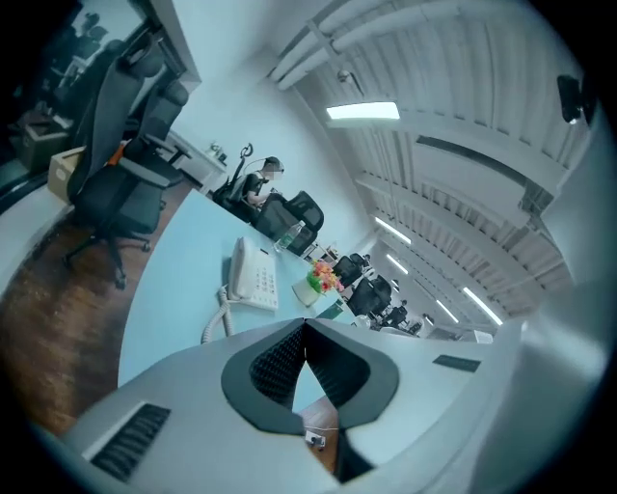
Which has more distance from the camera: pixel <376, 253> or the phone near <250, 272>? Pixel <376, 253> sits farther back.
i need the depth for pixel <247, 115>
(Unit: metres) I'd say 1.92 m.
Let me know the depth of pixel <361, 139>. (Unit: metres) 2.63 m.
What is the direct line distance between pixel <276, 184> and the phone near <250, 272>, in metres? Somewhere around 2.89 m.
